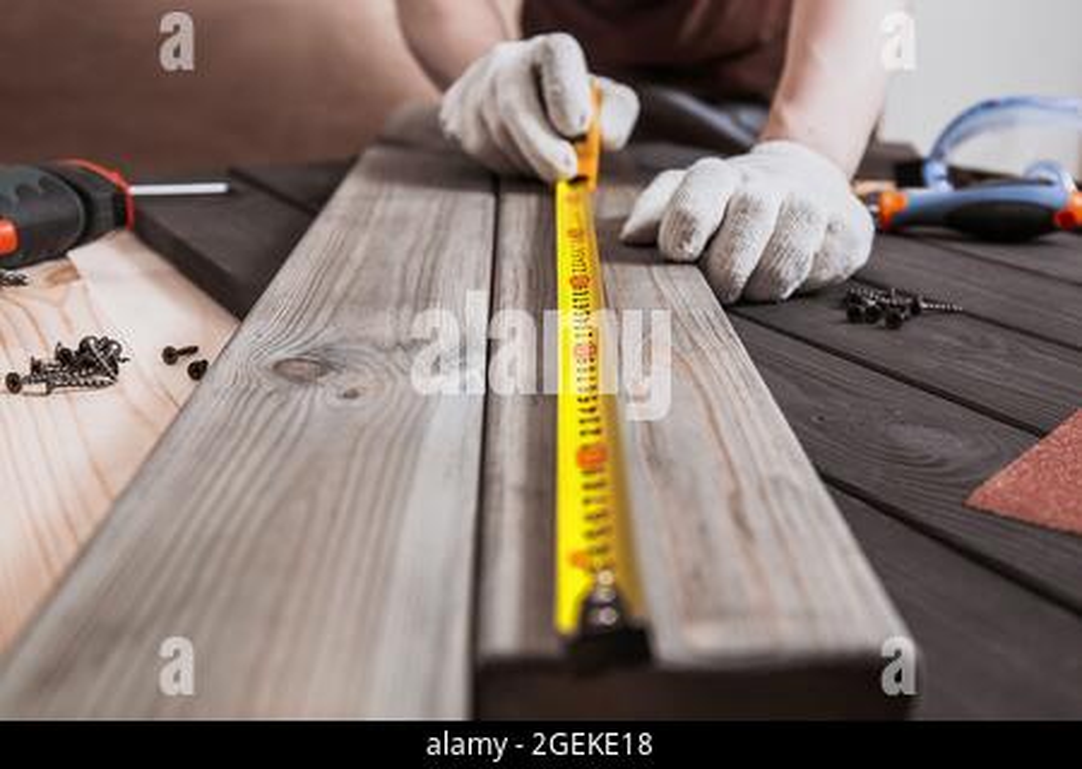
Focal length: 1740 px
Kindly provide the distance between the pile of screws at column 890, row 306 and the white glove at column 758, row 222.
Answer: 3.4 in
Identify whichever of point column 664, row 121 and the screwdriver shaft lies farther from the camera.
Answer: point column 664, row 121
How far does the white glove at column 758, row 222 lie from the point of view of this shot?
Answer: 34.8 in
What's the distance from my viewpoint to point column 551, row 176?
Answer: 43.3 in
Please compare the wooden plank at column 691, row 520 and the pile of screws at column 890, row 306 and say which is nearer to the camera.
Answer: the wooden plank
Distance of point column 22, row 186 from the lens?
Answer: 37.8 in
What's the distance from my viewpoint to point column 977, row 198?
Answer: 42.0 in
